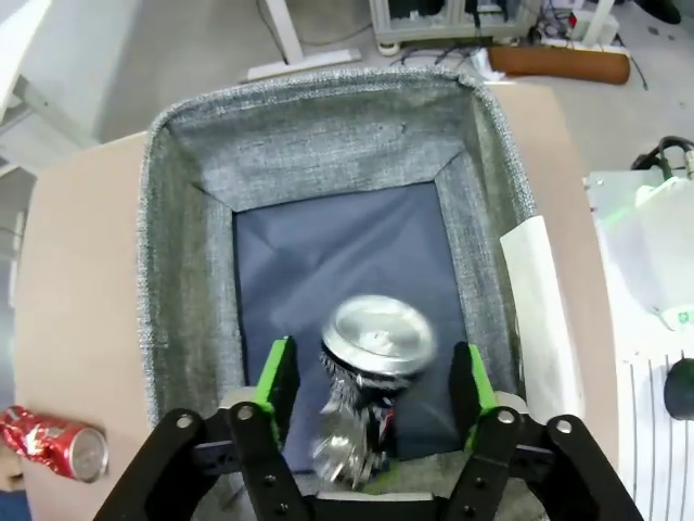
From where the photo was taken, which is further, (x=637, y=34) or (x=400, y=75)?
(x=637, y=34)

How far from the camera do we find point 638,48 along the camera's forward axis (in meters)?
1.04

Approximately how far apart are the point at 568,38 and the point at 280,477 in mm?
1432

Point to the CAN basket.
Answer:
(172,270)

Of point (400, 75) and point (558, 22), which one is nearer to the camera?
point (400, 75)

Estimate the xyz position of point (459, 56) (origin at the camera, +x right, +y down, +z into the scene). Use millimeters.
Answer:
(332, -712, 1078)

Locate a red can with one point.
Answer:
[54, 440]

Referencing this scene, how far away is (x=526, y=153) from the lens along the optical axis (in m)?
0.24

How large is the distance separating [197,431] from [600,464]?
105 millimetres

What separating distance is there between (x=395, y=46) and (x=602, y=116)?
0.69 meters

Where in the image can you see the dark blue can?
(374, 341)

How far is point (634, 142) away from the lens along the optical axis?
3.058 feet

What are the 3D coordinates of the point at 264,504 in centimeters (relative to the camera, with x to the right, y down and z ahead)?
(-1.9, 4.6, 7.1)

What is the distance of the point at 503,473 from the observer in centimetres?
7.8

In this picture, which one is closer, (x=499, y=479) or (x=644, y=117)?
(x=499, y=479)

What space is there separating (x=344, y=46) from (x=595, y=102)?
836mm

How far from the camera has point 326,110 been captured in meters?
0.20

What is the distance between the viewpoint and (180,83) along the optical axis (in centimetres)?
122.2

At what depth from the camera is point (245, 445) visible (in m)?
0.09

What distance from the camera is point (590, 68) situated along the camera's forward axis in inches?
38.27
